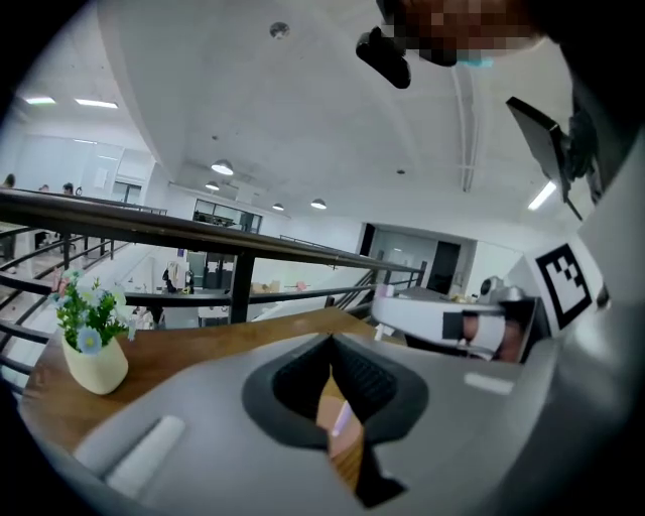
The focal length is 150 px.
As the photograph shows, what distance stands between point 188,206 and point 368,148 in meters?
6.773

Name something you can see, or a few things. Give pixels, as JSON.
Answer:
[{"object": "toothbrush", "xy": [342, 416]}, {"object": "cup", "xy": [345, 436]}]

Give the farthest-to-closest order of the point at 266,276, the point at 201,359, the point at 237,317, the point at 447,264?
the point at 266,276 > the point at 447,264 > the point at 237,317 > the point at 201,359

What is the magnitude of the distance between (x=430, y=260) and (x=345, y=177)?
4.288 metres

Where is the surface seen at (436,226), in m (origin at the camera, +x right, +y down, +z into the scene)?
(3.134, -0.869, 3.643)

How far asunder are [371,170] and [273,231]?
5035 mm

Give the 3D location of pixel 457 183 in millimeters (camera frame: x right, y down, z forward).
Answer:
(3564, -1982, 3084)

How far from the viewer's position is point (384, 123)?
217.4 centimetres

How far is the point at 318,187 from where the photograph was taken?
18.874 ft

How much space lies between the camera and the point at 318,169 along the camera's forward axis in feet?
14.626

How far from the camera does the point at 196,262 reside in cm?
582.5

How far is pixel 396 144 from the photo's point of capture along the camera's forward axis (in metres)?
2.639

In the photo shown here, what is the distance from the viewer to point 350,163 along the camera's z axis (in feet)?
12.648

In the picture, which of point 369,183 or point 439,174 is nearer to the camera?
point 439,174

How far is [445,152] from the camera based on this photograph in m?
2.263

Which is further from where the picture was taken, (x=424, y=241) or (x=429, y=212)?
(x=424, y=241)

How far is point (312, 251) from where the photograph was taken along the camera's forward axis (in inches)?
25.11

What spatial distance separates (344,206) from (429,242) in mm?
3510
